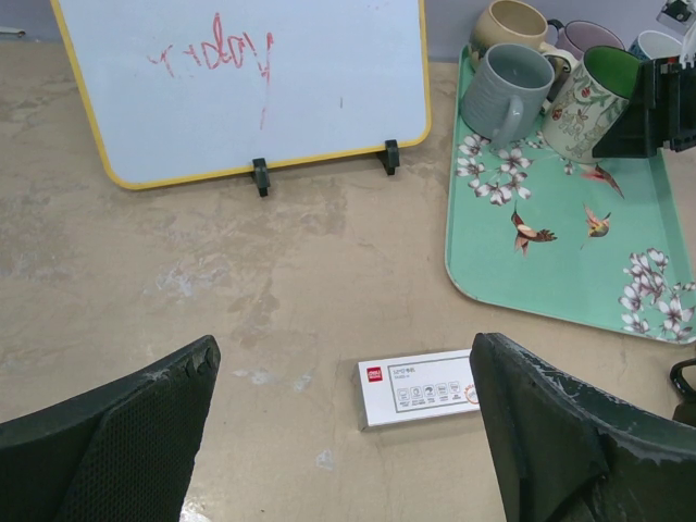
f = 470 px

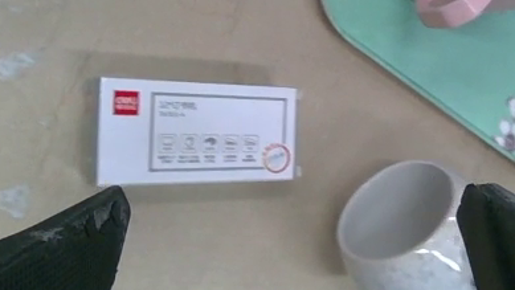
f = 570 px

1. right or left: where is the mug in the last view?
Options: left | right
right
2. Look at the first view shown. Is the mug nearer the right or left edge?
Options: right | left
right
